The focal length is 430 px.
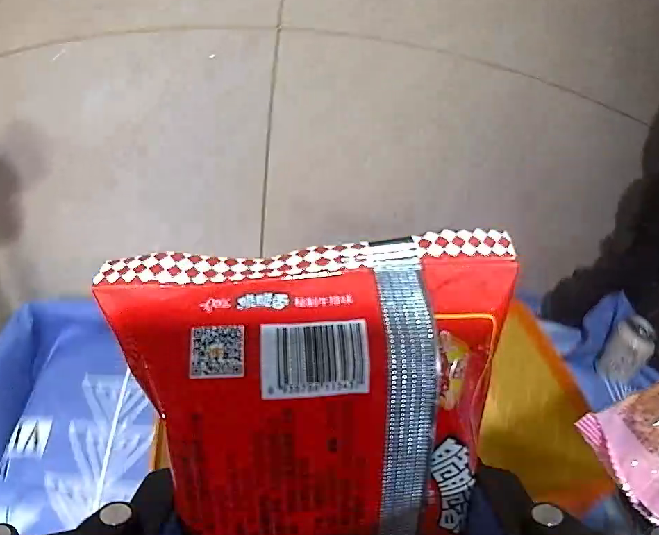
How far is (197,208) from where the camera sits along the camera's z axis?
433mm

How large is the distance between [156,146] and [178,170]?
0.034 metres

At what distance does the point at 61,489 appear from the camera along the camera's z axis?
28.3 centimetres

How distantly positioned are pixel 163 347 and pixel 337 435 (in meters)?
0.037

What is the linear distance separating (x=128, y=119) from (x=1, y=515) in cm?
39.3

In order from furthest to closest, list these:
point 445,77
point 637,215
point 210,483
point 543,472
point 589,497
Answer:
point 637,215
point 445,77
point 543,472
point 589,497
point 210,483

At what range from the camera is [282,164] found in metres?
0.425

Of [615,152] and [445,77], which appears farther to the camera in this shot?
[615,152]

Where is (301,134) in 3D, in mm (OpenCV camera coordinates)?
(-27, -133, 411)

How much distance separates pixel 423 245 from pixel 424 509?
0.193ft

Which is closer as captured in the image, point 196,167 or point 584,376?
point 196,167

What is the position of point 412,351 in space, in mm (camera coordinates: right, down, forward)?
(16, 16, 78)

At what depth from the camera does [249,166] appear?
1.378 feet

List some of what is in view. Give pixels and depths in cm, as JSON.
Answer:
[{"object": "red snack bag", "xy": [308, 410], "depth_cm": 7.5}]

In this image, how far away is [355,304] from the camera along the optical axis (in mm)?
82

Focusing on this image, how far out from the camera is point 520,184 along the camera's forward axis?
48.5 cm

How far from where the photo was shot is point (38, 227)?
15.69 inches

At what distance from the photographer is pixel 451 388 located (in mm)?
84
